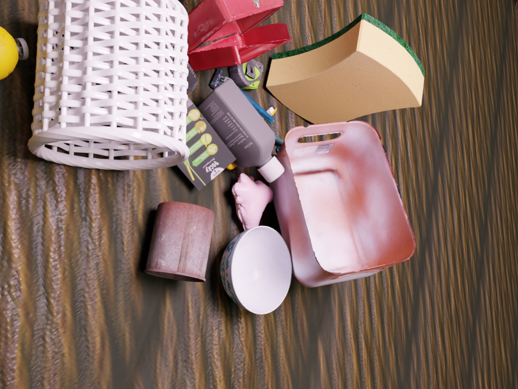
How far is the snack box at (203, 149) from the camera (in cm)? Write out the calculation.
Edge pixels: (187, 100), (235, 160)
Physical span across the line of sight ≈ 12.0 cm
Apparent span = √((235 − 187)² + (160 − 100)²) = 77 px
Focal length ≈ 500 px
Depth = focal length × physical span / apparent span = 500 × 12.0 / 77 = 77.9 cm
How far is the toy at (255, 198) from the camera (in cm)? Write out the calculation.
Edge pixels: (267, 185), (244, 229)
Physical span across the line of sight ≈ 8.8 cm
Apparent span = √((267 − 244)² + (229 − 185)²) = 50 px
Depth = focal length × physical span / apparent span = 500 × 8.8 / 50 = 88.0 cm
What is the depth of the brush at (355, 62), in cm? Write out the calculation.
Edge pixels: (266, 87), (417, 57)
Physical span across the line of sight ≈ 29.2 cm
Apparent span = √((417 − 266)² + (87 − 57)²) = 154 px
Depth = focal length × physical span / apparent span = 500 × 29.2 / 154 = 94.8 cm
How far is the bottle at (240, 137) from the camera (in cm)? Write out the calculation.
Edge pixels: (214, 88), (277, 178)
Physical span across the line of sight ≈ 18.2 cm
Apparent span = √((277 − 214)² + (178 − 88)²) = 110 px
Depth = focal length × physical span / apparent span = 500 × 18.2 / 110 = 82.7 cm
